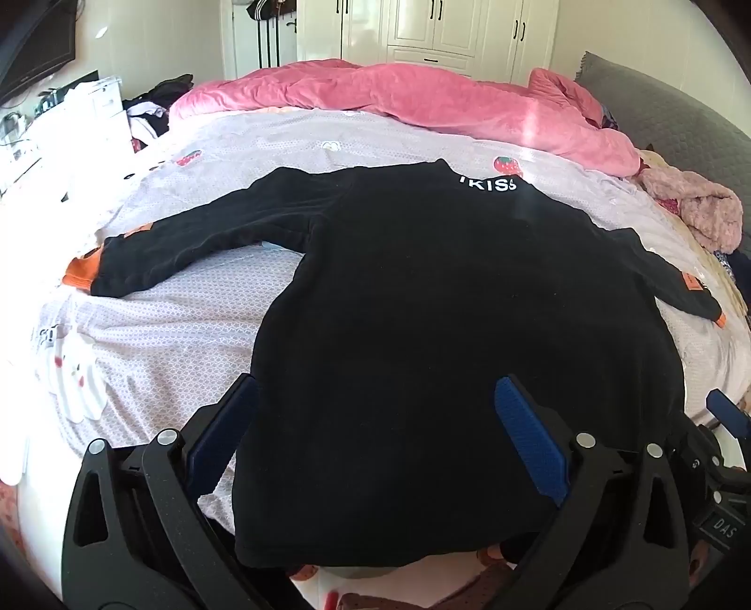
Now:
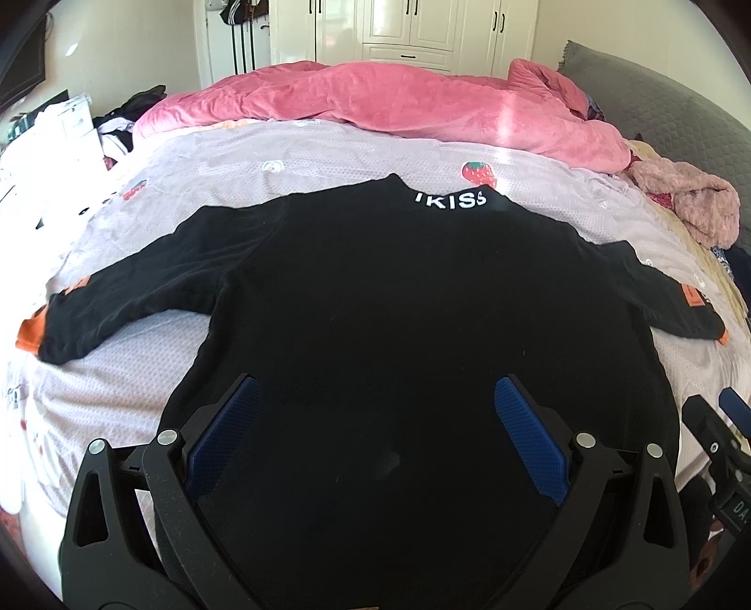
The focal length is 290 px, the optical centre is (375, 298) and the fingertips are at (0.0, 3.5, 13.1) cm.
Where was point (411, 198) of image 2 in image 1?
[456, 180]
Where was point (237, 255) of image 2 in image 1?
[318, 206]
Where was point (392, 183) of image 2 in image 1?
[440, 166]
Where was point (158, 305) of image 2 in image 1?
[252, 235]
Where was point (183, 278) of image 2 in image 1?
[272, 218]
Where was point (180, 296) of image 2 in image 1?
[274, 230]
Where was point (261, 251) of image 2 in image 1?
[340, 205]
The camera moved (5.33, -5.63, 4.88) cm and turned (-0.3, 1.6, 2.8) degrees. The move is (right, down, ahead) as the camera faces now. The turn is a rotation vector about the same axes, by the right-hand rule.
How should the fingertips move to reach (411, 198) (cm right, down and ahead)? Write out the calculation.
Match in image 1: (456, 180)
Lens distortion: too large to triangulate
Estimated depth: about 32.8 cm
Right of the camera: about 4.3 cm
Down from the camera: about -11.9 cm
From the fingertips = (right, down, depth) - fingertips = (4.3, -11.9, 32.8) - (0.0, 3.5, 13.1) = (4.3, -15.4, 19.7) cm
Between the fingers? no
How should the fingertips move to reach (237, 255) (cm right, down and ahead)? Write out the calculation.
Match in image 1: (318, 206)
Lens distortion: too large to triangulate
Estimated depth: about 24.3 cm
Right of the camera: about -12.7 cm
Down from the camera: about -4.0 cm
From the fingertips = (right, down, depth) - fingertips = (-12.7, -4.0, 24.3) - (0.0, 3.5, 13.1) = (-12.7, -7.5, 11.2) cm
Between the fingers? no
